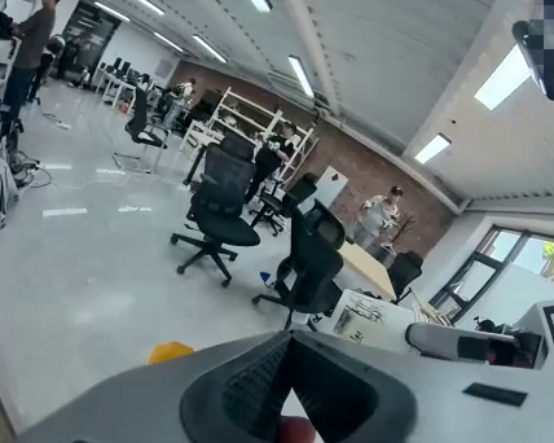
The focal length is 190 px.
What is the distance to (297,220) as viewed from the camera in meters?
1.228

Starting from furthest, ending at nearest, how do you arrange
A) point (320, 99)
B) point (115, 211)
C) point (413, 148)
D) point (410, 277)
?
point (320, 99) → point (413, 148) → point (410, 277) → point (115, 211)

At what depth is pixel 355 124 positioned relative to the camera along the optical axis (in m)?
4.368

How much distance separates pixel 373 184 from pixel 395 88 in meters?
2.352

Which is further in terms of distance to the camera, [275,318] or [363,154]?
[363,154]

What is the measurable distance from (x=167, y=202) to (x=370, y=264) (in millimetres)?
2347

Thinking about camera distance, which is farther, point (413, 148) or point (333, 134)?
point (333, 134)

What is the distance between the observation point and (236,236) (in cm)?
143.0

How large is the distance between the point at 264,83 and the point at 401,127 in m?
3.951

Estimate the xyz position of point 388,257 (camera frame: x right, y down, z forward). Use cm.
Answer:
(262.7, 80.9, 412.9)

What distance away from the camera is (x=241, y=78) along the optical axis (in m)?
5.346

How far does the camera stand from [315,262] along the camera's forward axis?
111.6 centimetres

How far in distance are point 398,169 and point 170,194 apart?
15.349 feet

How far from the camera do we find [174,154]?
3696 mm

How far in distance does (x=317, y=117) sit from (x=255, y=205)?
2803 millimetres

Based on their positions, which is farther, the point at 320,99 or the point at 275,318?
the point at 320,99

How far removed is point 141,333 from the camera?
2.786 ft

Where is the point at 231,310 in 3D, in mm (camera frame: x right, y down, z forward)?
(-354, 669, 1375)

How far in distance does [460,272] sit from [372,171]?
9.661 ft

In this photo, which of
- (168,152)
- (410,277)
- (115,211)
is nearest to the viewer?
(115,211)

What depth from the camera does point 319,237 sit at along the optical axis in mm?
1023

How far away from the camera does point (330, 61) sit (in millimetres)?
2751

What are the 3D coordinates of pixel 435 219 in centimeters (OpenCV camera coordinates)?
(374.9, -11.0, 385.0)
